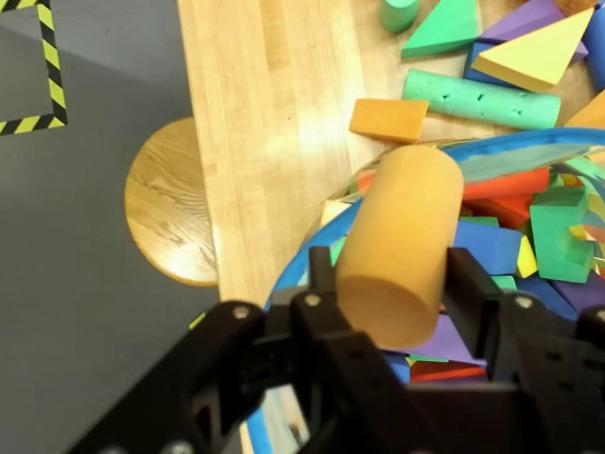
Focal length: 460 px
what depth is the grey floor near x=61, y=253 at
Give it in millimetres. Approx. 1770 millimetres
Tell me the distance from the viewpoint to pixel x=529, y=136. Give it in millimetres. Approx. 217 millimetres
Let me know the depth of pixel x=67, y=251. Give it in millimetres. Approx. 1765 millimetres
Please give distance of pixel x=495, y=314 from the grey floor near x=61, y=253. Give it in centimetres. Approx. 190.9 centimetres
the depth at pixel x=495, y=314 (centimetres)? Approx. 12.7 centimetres
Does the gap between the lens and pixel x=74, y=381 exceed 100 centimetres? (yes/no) Yes
